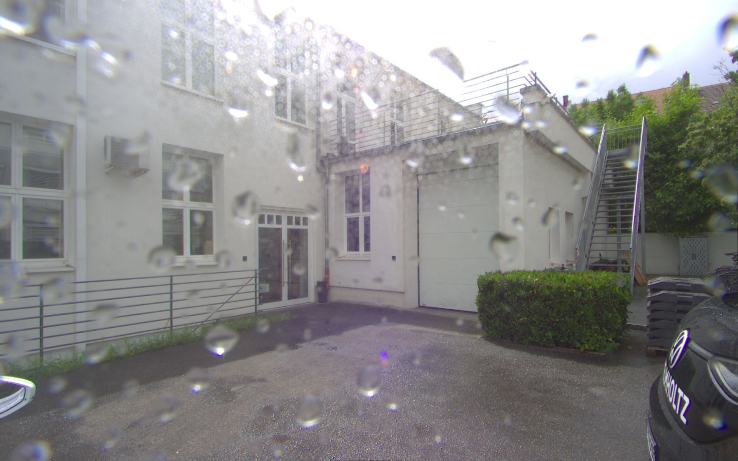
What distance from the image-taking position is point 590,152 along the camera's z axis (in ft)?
38.8

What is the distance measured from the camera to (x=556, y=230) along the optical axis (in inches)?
389

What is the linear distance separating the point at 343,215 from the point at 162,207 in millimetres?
4965

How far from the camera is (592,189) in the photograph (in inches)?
446

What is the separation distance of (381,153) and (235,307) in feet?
17.0

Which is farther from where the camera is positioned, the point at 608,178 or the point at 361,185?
the point at 608,178

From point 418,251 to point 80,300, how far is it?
23.7 feet

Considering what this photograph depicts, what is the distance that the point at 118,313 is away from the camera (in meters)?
7.06

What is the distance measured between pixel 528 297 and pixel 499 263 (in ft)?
10.3

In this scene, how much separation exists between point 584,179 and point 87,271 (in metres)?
13.2

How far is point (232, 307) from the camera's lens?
8.85 m

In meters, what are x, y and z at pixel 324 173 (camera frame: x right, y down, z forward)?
(-1.33, -1.82, 11.21)

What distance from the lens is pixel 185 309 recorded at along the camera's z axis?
8.00 m

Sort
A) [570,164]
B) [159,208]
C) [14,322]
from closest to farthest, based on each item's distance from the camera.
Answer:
[14,322] < [159,208] < [570,164]

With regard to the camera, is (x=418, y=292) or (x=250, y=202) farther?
(x=418, y=292)

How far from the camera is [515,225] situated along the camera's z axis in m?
7.70

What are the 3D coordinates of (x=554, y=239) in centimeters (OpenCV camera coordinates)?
(485, 6, 990)

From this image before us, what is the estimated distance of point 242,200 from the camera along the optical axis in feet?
30.0

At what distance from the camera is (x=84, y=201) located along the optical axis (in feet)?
21.7

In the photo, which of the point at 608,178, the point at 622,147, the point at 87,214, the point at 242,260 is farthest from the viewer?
the point at 622,147

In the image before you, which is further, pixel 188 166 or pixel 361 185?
pixel 361 185

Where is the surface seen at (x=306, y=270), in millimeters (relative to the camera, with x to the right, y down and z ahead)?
(-1935, 966, 11600)

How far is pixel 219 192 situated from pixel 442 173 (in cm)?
546
